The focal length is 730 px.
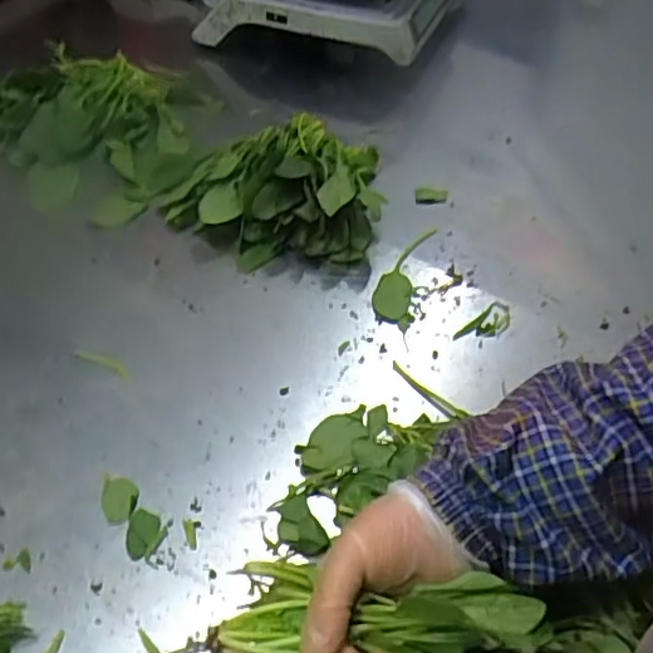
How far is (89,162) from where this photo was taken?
774 millimetres

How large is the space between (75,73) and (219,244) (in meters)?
0.275

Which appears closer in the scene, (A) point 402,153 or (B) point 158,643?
(B) point 158,643

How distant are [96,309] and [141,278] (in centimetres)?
5.8

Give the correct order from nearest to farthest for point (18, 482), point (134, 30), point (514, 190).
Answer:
point (18, 482) → point (514, 190) → point (134, 30)

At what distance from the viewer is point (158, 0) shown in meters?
1.066

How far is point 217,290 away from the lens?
0.686m

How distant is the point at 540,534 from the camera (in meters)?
0.385

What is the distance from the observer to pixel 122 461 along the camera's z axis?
0.552 meters

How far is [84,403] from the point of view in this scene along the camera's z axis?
1.961ft

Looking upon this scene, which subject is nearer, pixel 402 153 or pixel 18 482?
pixel 18 482

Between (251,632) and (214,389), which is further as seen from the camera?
(214,389)

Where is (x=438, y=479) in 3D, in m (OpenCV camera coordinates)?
(0.063, 0.086, 0.406)

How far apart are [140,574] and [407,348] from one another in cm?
28.0

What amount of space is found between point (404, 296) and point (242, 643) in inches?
14.47

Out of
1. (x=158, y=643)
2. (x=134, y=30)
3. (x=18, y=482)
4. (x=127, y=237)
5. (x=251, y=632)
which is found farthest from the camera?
(x=134, y=30)

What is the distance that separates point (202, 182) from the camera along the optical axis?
74.1cm

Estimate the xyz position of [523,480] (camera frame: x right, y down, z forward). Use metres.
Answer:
(0.105, 0.082, 0.386)

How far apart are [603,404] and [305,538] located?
22.8 cm

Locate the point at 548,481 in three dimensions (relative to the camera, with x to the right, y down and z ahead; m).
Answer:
(0.117, 0.082, 0.382)

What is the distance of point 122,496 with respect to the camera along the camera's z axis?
1.755 ft

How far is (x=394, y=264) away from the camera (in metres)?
0.691

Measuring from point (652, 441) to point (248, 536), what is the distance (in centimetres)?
28.2
